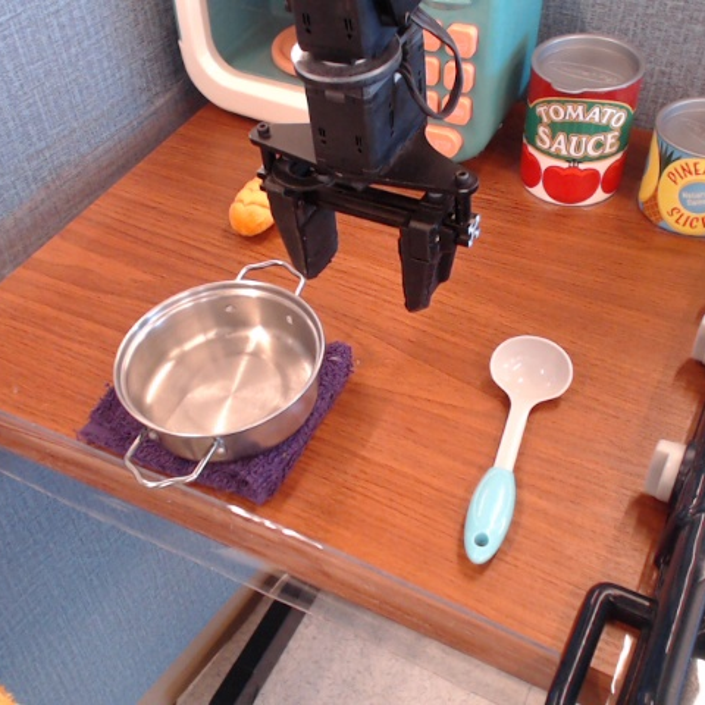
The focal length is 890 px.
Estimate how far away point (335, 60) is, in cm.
31.5
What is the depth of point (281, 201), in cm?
37.6
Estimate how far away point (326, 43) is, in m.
0.311
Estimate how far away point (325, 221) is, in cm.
40.1
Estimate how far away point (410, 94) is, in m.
0.348
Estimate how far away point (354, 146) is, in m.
0.337
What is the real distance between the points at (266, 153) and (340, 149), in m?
0.049
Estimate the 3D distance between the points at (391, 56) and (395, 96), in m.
0.023
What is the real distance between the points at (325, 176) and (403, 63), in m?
0.063
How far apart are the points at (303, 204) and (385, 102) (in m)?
0.067
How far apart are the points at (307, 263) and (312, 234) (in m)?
0.014
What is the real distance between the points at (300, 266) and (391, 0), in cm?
13.6
